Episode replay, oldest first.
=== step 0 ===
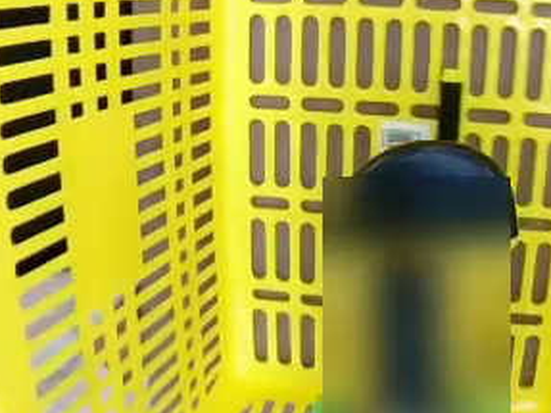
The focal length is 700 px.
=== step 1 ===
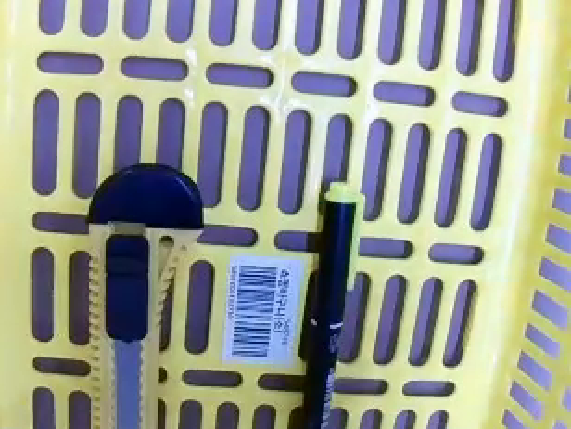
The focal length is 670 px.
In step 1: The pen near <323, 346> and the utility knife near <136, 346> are 63 mm apart.
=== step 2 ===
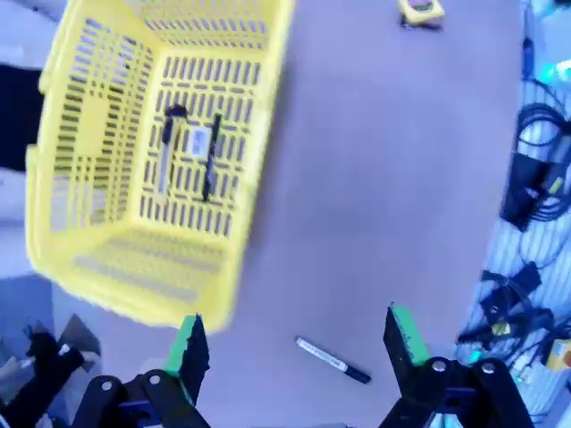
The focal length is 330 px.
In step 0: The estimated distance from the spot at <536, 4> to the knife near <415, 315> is 234 mm.
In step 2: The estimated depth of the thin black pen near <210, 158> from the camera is 436 mm.
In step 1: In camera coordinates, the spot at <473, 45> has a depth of 223 mm.
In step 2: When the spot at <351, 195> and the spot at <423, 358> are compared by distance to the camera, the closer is the spot at <423, 358>.
